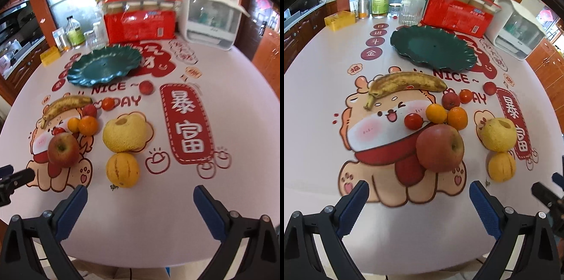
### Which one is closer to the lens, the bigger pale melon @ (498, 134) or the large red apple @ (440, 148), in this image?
large red apple

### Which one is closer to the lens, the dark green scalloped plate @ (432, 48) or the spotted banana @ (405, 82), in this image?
spotted banana

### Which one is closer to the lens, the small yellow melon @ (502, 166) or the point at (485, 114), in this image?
small yellow melon @ (502, 166)

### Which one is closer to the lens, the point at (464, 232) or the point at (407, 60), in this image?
point at (464, 232)

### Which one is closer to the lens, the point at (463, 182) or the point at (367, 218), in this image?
point at (367, 218)

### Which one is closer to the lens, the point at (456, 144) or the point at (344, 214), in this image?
point at (344, 214)

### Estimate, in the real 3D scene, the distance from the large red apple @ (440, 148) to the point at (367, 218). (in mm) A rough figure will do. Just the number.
145

